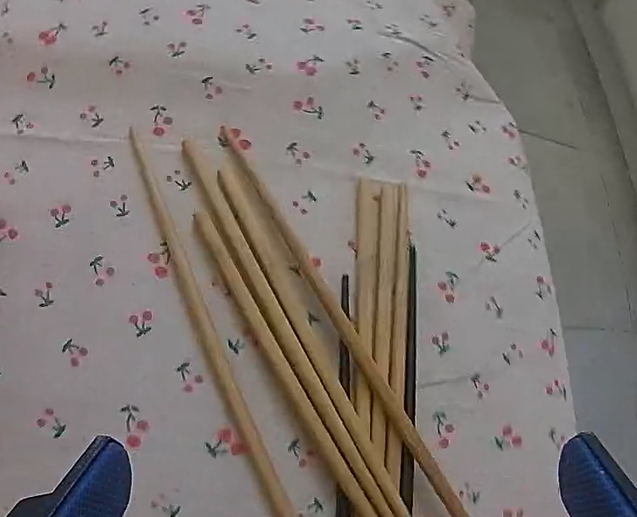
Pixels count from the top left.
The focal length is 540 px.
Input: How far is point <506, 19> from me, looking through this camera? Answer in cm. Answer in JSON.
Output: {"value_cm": 85.2}
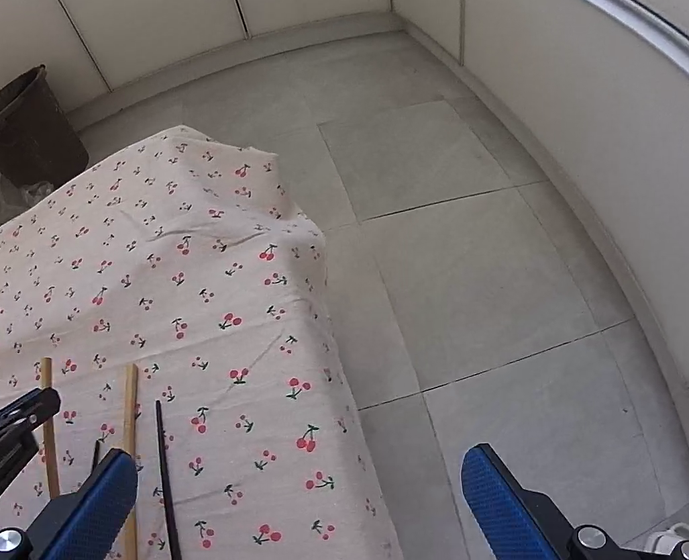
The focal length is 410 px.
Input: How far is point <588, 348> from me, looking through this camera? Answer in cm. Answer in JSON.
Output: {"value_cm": 51.9}
